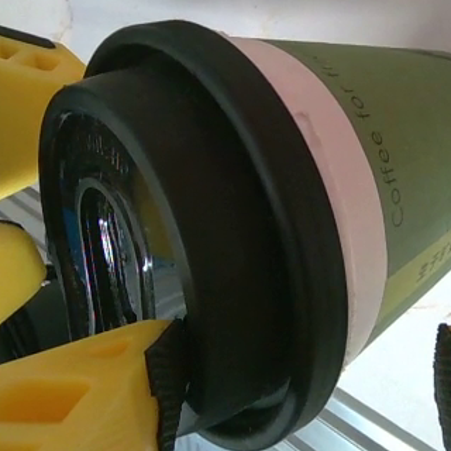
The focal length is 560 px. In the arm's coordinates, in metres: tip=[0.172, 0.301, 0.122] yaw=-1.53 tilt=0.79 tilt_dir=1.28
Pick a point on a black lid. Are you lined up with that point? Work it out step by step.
Black lid: at (209, 276)
Going straight down, the gripper lands at: (311, 348)
Offset right in the picture: about -0.004 m
Offset up in the picture: about 0.018 m
Picture right, in the arm's axes = (cos(yaw), sin(yaw)) = (cos(-1.53), sin(-1.53)) = (0.041, -0.999)
Picture up, in the arm's axes = (-sin(yaw), cos(yaw)) = (0.999, 0.041)
Move = offset right * picture right + offset up * picture up = -0.004 * (0.041, -0.999) + 0.018 * (0.999, 0.041) = (0.018, 0.005) m
New position = tip + move = (0.172, 0.301) + (0.018, 0.005) = (0.190, 0.306) m
Distance to move = sqrt(0.018^2 + 0.005^2) = 0.019 m
Lined up (within 0.02 m)? 0.019 < 0.02, so yes
